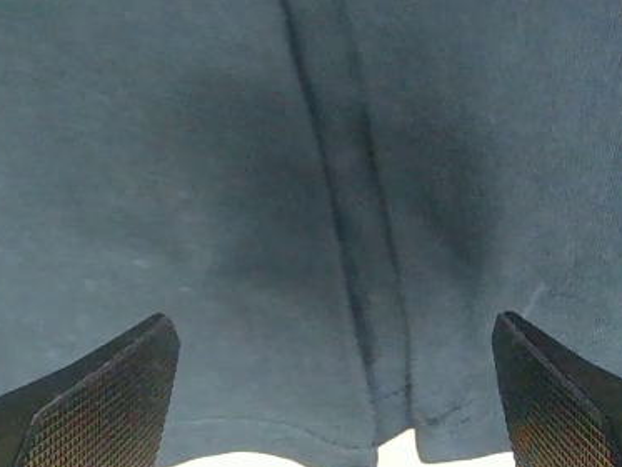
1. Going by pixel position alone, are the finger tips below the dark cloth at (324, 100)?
Yes.
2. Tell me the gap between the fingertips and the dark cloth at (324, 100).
Distance from the claw tips to the dark cloth at (324, 100) is estimated at 5.0cm.
